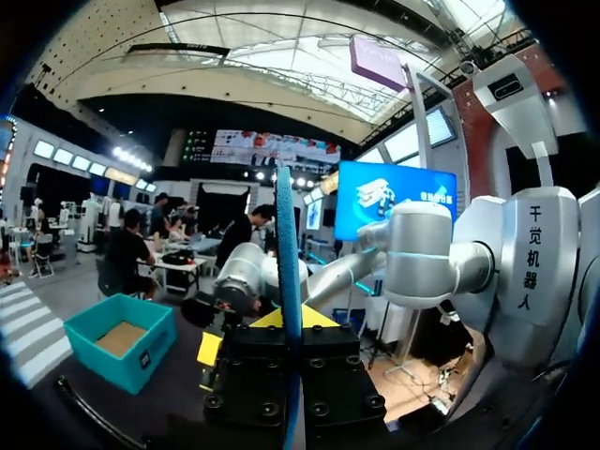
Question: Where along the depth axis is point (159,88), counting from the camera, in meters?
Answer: 3.32m.

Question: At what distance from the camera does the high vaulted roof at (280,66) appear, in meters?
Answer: 3.85m.

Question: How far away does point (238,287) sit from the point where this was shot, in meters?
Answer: 0.36m.

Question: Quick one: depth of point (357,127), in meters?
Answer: 5.35m.

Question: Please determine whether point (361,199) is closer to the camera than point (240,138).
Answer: Yes.

